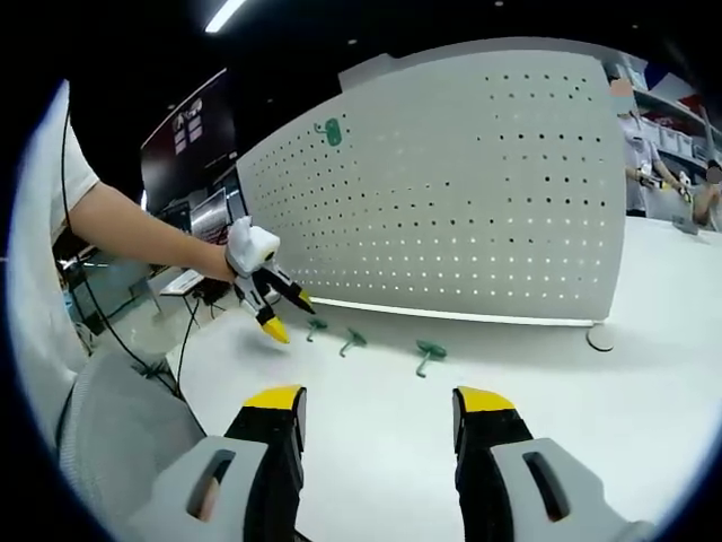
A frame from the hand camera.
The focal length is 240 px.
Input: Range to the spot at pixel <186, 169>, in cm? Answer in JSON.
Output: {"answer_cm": 57.9}
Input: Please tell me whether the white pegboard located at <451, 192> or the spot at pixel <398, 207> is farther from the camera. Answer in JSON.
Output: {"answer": "spot at pixel <398, 207>"}
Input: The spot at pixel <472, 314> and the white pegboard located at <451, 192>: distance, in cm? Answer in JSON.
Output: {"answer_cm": 18.3}
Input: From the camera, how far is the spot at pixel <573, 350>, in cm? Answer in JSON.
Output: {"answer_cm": 22.0}
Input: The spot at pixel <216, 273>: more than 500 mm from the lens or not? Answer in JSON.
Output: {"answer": false}
